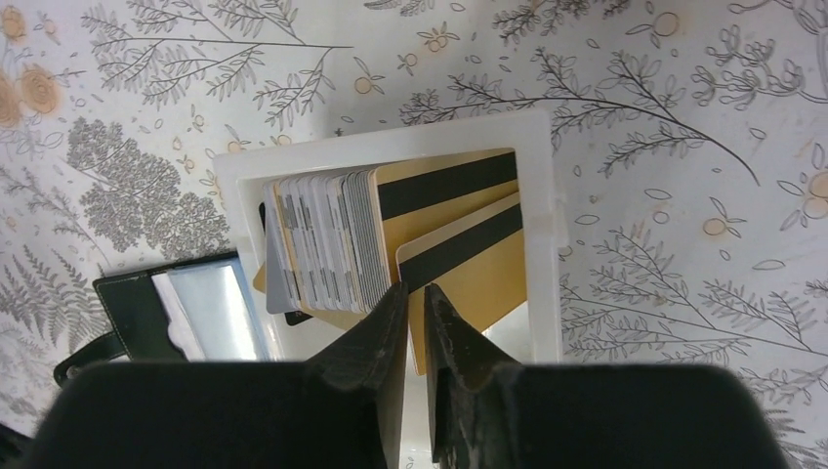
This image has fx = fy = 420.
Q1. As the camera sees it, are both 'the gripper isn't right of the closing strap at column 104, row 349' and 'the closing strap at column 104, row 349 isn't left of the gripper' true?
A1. No.

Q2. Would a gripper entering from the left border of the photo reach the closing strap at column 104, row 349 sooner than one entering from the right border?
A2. Yes.

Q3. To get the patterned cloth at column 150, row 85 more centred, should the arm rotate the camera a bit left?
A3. Yes.

